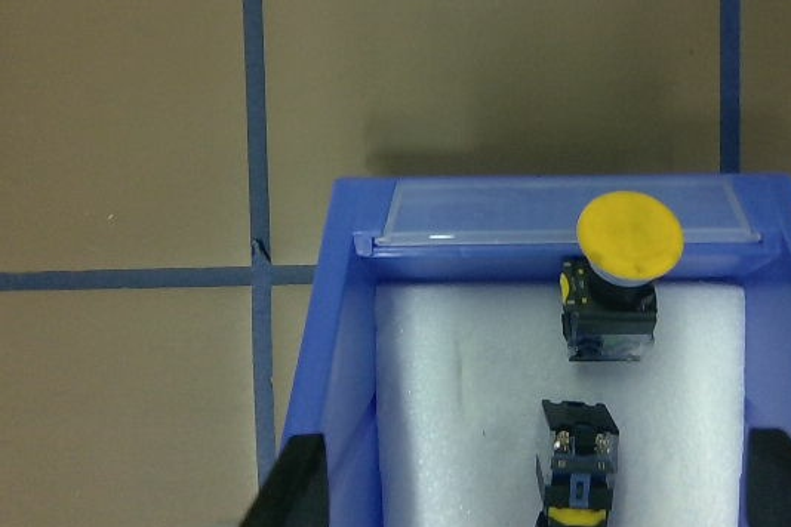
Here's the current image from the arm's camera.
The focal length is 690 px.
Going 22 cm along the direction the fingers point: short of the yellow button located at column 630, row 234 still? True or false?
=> False
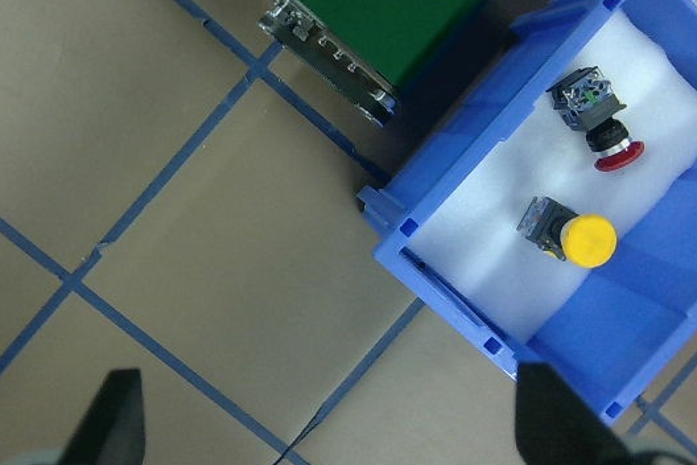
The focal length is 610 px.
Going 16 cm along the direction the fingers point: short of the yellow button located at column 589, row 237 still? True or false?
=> True
